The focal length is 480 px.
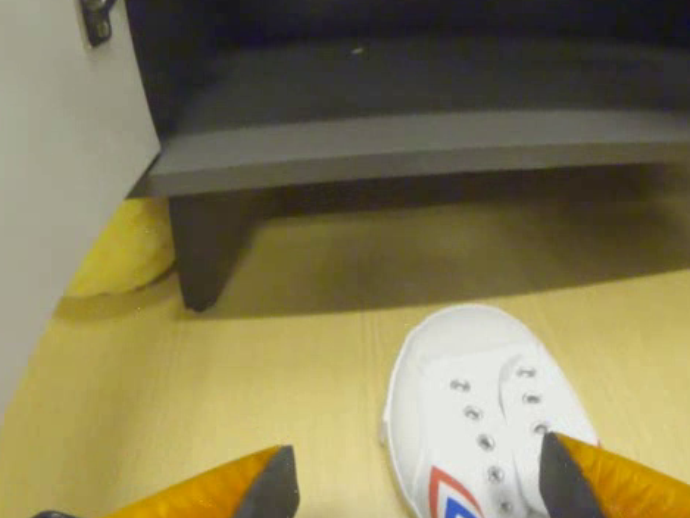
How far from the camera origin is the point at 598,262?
12.00 inches

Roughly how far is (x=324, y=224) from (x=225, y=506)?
0.965ft

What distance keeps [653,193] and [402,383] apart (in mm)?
309

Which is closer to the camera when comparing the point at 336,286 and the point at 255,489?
the point at 255,489

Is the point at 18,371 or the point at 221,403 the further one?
the point at 221,403

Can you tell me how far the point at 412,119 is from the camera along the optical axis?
0.229 meters

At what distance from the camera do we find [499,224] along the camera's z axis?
353 mm

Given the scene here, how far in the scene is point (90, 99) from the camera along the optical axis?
6.73 inches

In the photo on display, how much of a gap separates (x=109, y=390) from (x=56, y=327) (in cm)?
9.3

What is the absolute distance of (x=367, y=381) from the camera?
0.870 ft

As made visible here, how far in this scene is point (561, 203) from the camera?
14.20 inches

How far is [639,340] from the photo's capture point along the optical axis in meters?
0.250

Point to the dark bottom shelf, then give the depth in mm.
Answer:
[478,103], 240 mm

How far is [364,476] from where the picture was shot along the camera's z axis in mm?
221

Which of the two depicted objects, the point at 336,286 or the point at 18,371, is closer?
the point at 18,371

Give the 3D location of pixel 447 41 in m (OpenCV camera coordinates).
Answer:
(0.079, -0.198, 0.335)

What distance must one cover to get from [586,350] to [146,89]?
12.07 inches

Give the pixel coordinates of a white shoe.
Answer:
[493, 479]

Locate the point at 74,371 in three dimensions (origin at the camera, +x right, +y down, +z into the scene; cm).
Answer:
(-19.6, 9.4, 29.1)
